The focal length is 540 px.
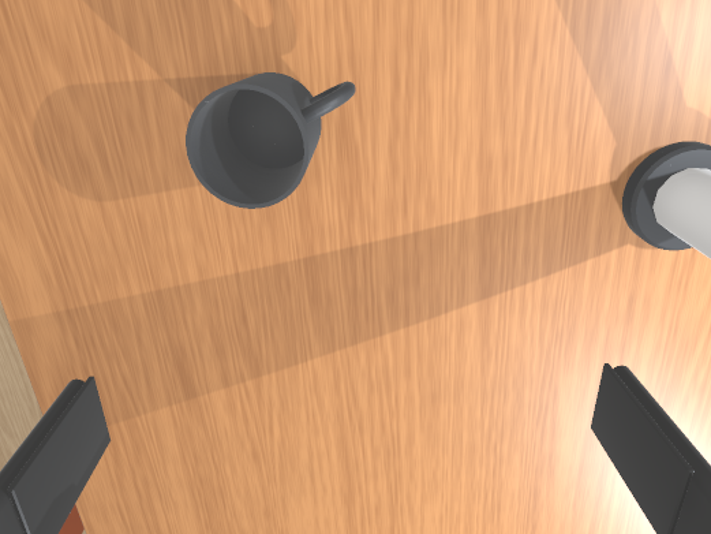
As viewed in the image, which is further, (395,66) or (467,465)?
(467,465)

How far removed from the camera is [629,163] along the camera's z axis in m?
0.46

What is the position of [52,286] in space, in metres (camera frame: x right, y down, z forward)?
(-0.286, 0.018, 0.512)

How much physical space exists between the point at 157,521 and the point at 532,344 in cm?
47.4

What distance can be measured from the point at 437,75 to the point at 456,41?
0.03 m

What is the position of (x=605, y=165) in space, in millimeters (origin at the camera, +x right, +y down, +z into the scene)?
(210, -85, 460)

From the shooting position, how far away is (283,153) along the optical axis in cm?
45.6

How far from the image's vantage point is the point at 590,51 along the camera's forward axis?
42.5 centimetres

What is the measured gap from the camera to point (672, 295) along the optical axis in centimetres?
50.5

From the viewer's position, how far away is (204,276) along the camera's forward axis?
0.51 metres

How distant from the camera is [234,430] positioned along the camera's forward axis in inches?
22.68

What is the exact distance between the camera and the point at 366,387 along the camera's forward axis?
1.808 ft

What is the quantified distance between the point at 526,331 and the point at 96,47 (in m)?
0.45

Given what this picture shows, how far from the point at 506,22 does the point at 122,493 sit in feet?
2.03

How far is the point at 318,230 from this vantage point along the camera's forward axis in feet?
1.59

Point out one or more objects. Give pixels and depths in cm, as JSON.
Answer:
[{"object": "mug", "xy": [258, 137], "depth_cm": 45.1}]

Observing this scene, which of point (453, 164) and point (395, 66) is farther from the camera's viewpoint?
point (453, 164)
